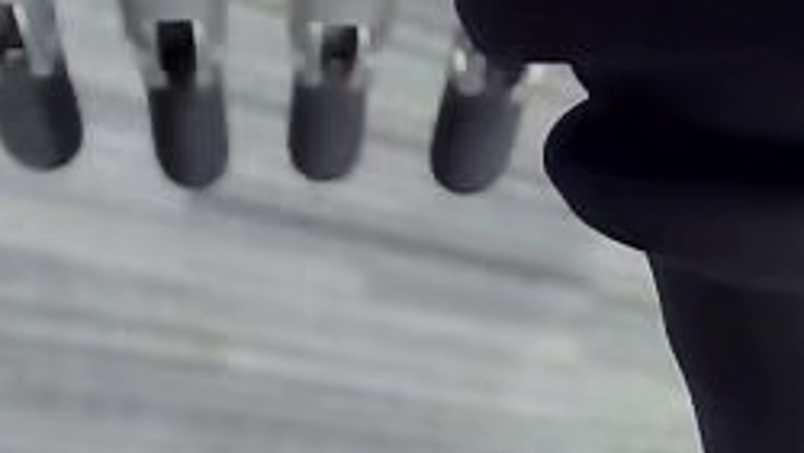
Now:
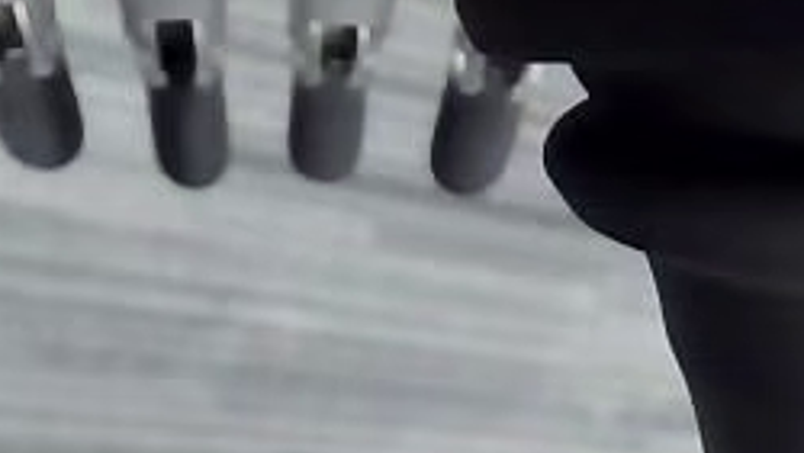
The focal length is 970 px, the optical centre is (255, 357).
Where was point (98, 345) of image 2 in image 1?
[87, 389]
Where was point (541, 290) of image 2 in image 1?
[526, 343]
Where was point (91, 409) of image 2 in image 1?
out of view
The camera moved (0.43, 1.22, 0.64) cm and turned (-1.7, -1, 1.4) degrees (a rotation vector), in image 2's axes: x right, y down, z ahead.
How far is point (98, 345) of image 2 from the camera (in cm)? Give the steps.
Same point in image 1: (87, 389)
Lens distortion: small
With the camera's turn undone = (87, 389) rotated by (1.7, 1, -1.4) degrees = (105, 364)
Shift in y = 364 − 345 = 19 px
Pixels from centre = 364 − 357 = 7 px
Depth = (focal length × move down − pixels from centre × move ahead) ÷ shift = (970 × 1.22 − 7 × 0.64) ÷ 19 = (1183.4 − 4.48) ÷ 19 = 1178.92 ÷ 19 = 62.0 cm
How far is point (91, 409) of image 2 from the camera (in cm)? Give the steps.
Same point in image 1: out of view, so can't triangulate
Depth by eye ≈ 63.5 cm
